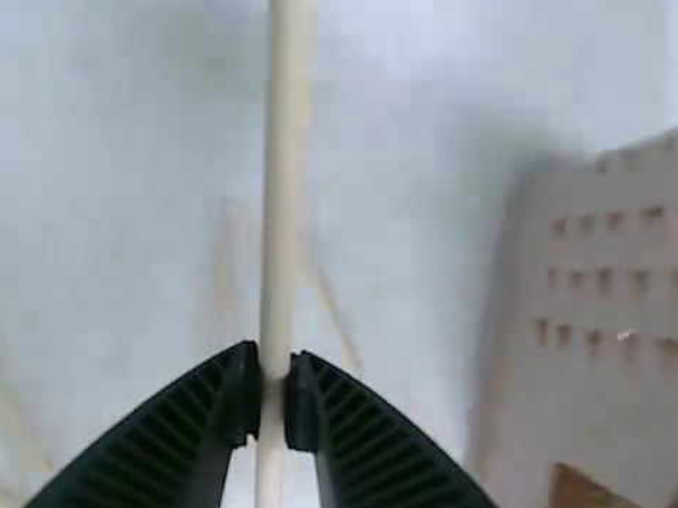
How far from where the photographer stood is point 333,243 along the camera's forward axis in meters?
0.26

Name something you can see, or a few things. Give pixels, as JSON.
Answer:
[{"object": "single wooden chopstick", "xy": [287, 159]}]

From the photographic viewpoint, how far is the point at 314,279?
0.25 m

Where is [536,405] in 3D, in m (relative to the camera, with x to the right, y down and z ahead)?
(0.067, 0.052, 0.229)

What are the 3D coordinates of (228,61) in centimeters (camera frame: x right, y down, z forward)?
(-4.2, -7.3, 24.9)

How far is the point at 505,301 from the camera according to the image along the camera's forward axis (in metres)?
0.27

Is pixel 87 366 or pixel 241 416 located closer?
pixel 241 416

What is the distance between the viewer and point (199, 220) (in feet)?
0.78

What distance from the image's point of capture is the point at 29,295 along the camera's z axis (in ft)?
0.71

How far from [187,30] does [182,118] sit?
34mm

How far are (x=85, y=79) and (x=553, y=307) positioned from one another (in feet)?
0.60

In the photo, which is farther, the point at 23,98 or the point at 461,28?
the point at 461,28

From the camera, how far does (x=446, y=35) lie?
0.28 metres

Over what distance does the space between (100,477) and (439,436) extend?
189 mm

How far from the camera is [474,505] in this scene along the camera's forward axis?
0.301 ft

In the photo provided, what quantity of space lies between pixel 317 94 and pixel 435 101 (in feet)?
0.17

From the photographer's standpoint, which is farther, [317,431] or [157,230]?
[157,230]

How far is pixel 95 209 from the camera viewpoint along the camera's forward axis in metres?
0.23
